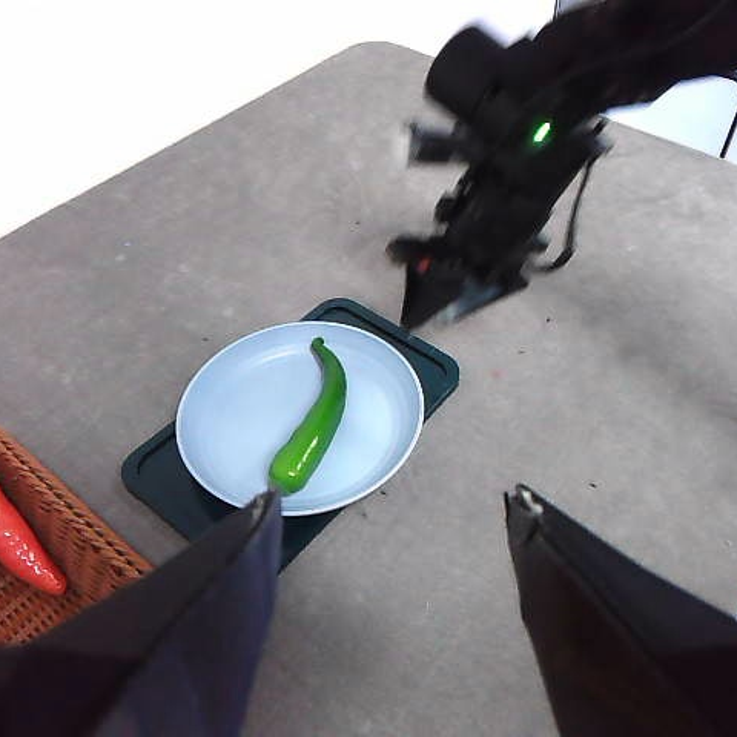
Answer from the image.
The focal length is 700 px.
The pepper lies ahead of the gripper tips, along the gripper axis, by 0.399 meters.
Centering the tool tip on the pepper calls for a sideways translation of 0.069 meters left.
